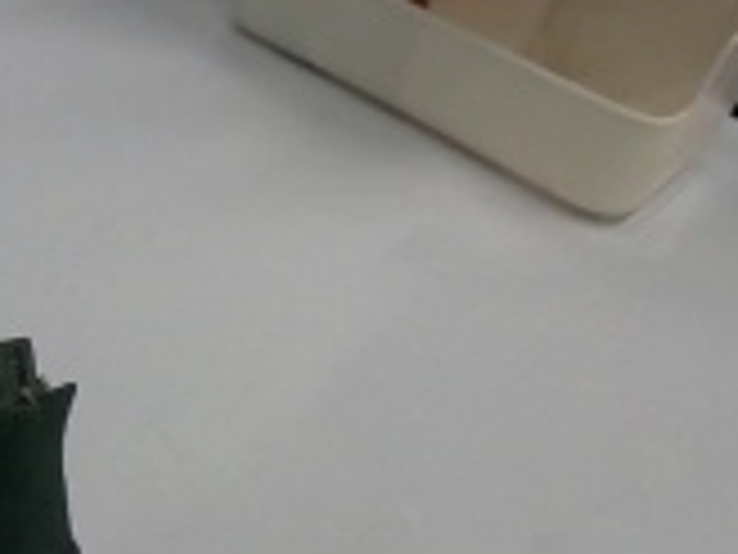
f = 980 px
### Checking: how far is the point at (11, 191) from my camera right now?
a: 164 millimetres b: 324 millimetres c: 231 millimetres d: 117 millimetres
b

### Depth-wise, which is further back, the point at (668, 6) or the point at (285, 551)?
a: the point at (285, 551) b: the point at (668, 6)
b

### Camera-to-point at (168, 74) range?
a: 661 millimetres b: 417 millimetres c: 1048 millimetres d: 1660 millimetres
b

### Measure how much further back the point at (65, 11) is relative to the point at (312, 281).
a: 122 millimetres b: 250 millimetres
a

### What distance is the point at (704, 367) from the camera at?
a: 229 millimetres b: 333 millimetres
b

